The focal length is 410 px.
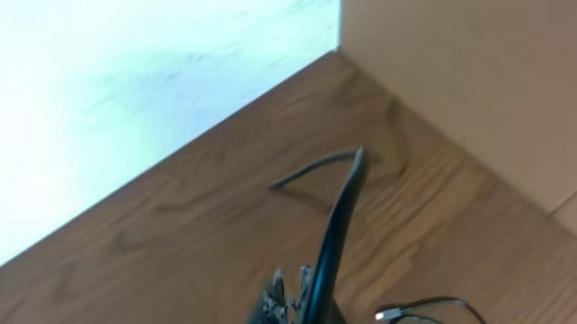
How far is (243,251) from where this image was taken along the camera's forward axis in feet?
1.743

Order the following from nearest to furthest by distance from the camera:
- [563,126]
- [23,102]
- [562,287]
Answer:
[23,102] < [563,126] < [562,287]

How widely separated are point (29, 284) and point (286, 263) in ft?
1.127

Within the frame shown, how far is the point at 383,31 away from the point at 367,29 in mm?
34

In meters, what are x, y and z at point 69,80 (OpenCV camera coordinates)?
(-0.233, -0.087, 0.426)

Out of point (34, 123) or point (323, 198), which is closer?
point (34, 123)

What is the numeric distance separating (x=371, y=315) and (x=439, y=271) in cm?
10.2

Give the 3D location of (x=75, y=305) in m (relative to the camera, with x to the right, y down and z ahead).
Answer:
(-0.273, 0.185, 0.507)

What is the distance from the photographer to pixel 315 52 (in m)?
0.689

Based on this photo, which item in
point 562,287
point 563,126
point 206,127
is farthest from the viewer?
point 206,127

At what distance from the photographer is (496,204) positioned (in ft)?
1.771

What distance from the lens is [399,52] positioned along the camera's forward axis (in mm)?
597

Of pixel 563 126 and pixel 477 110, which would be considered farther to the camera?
pixel 477 110

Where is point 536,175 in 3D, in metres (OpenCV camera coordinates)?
(0.314, 0.017, 0.511)

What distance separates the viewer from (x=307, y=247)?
52.8 centimetres

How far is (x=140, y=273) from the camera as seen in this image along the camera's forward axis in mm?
525

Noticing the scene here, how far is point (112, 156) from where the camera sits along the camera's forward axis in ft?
1.759

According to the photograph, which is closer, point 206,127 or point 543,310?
point 543,310

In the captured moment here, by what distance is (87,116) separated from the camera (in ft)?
1.535

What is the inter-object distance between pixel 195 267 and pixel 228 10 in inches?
12.97

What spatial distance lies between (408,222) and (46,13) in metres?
0.470

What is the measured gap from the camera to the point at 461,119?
0.564 metres

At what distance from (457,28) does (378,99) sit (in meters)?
0.186
